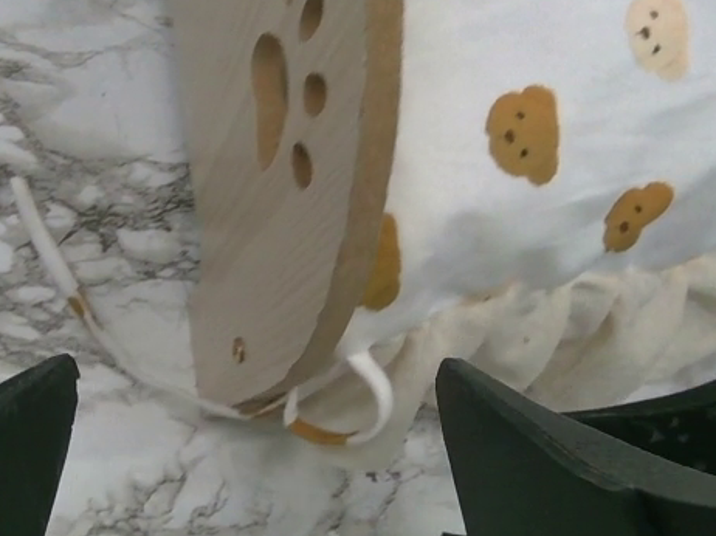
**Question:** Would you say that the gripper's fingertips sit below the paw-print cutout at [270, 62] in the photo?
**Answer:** Yes.

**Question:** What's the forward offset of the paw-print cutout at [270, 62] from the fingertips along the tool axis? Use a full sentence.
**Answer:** Along the gripper's pointing direction, the paw-print cutout at [270, 62] lies ahead of the fingertips by 0.147 m.

